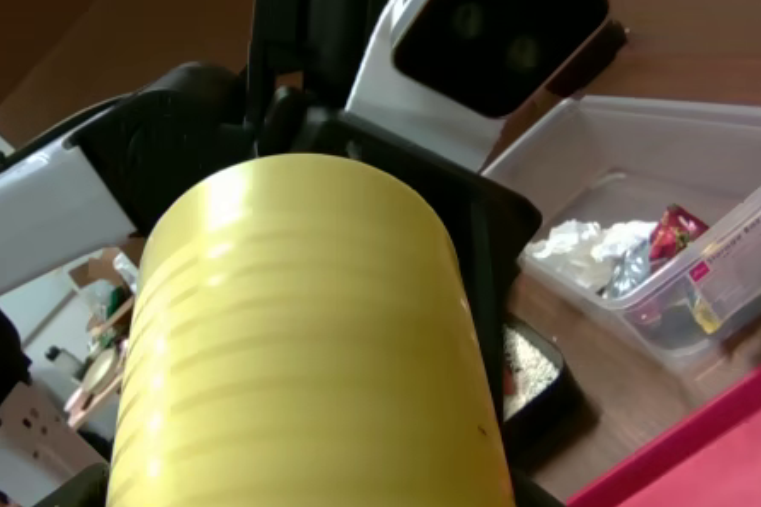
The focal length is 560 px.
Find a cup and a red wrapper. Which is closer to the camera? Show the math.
Cup: at (307, 378), depth ≈ 7.6 cm
Red wrapper: at (664, 238), depth ≈ 44.7 cm
Compare the depths: 7.6 < 44.7
Closer: cup
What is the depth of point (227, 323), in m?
0.082
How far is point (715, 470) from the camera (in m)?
0.351
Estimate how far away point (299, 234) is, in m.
0.090
